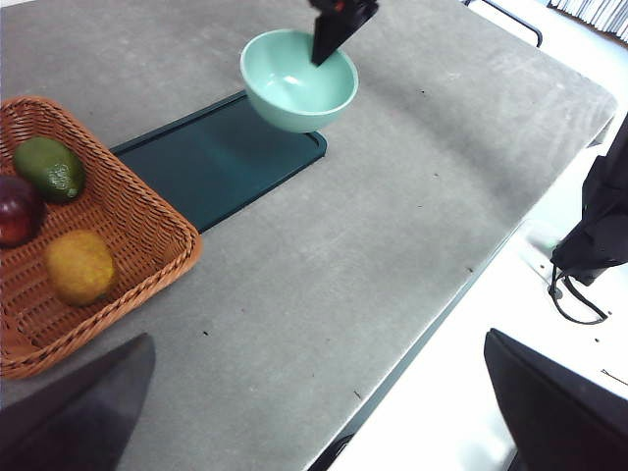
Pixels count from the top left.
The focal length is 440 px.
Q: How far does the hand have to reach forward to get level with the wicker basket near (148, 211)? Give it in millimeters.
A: Approximately 321 millimeters
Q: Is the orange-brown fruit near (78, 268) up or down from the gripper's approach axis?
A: Down
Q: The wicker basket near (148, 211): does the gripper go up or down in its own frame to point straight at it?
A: Down
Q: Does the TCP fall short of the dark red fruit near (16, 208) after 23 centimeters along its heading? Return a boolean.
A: True
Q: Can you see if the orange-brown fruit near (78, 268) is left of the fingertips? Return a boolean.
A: True
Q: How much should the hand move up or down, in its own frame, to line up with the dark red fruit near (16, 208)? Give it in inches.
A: Down: 2 inches
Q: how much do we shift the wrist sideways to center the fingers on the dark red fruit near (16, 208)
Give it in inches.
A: Left: 11 inches
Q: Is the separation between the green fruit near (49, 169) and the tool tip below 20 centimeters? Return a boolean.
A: False
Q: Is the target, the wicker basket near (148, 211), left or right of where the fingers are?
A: Left
